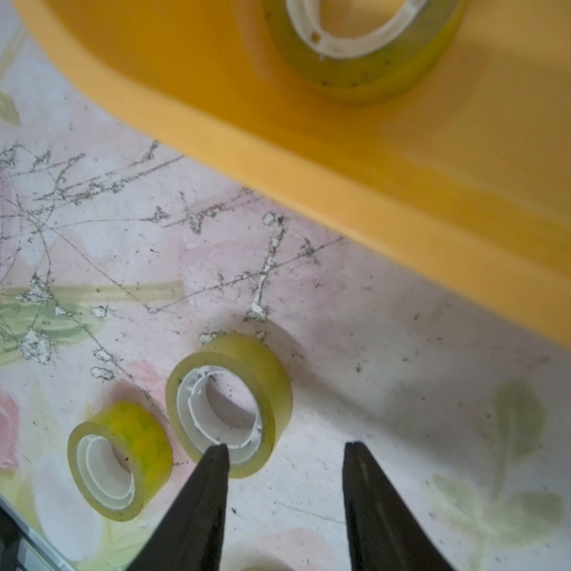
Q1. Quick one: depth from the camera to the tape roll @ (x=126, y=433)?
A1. 14.0 centimetres.

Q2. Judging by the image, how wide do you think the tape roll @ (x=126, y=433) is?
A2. 4.9 centimetres.

